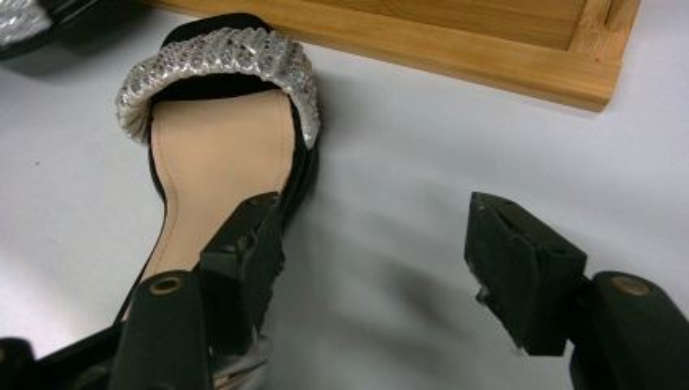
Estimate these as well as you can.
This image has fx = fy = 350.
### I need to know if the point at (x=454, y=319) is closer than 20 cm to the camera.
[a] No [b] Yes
[b]

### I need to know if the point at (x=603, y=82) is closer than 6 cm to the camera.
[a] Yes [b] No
[b]

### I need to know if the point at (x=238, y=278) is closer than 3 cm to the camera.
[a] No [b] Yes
[a]

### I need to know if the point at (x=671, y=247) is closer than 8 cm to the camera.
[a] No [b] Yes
[a]

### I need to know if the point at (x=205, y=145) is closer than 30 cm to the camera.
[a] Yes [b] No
[a]

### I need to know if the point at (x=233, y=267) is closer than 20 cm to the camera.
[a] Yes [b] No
[a]

